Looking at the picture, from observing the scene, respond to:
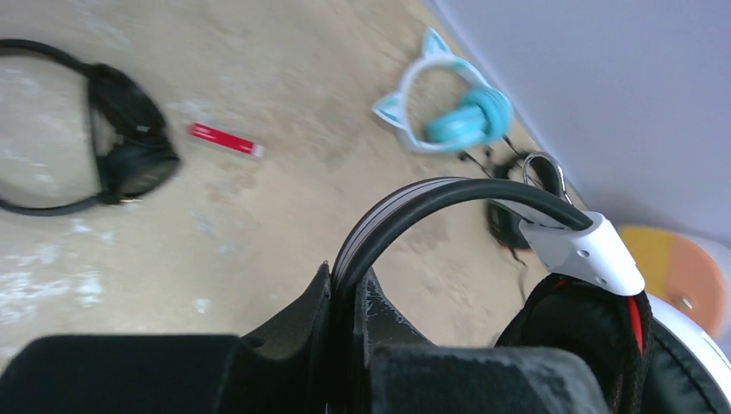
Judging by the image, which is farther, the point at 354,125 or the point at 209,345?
the point at 354,125

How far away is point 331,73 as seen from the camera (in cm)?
49.3

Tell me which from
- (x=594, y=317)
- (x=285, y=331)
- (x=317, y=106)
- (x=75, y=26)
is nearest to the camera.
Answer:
(x=285, y=331)

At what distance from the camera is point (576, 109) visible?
0.62m

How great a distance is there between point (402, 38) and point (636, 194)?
1.832 feet

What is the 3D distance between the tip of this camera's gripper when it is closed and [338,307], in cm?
4.7

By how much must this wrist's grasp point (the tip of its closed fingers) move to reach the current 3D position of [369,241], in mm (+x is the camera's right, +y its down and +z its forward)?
(7, -15, -26)

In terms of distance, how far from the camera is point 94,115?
1.078 ft

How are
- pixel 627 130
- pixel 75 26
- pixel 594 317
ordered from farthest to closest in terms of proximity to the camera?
pixel 627 130
pixel 75 26
pixel 594 317

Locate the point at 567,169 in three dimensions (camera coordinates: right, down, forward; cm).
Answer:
(41.2, -8.6, 77.2)

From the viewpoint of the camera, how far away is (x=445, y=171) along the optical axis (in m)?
0.61

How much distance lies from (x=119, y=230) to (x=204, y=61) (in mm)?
205

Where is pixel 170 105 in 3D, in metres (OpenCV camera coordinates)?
(-0.218, -0.114, 0.399)

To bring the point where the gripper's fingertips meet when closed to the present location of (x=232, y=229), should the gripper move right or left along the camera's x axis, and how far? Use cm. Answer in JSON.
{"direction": "left", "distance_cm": 15.8}

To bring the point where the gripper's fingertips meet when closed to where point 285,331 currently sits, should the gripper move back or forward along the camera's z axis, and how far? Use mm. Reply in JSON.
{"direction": "back", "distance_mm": 64}

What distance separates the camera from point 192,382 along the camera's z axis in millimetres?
33

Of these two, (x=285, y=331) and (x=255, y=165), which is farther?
(x=255, y=165)

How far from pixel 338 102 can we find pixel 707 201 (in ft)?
2.20

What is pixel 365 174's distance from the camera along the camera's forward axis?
0.53 meters

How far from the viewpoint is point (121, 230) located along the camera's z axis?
1.261ft

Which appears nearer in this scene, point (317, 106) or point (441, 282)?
point (317, 106)

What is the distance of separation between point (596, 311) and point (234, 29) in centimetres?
44.9

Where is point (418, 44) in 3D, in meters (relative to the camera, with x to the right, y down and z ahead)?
(0.072, -0.252, 0.561)

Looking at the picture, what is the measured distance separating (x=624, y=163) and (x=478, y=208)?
288 mm

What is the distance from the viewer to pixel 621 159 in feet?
2.19

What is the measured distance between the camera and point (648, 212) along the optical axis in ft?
2.48

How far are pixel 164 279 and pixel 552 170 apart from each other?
654mm
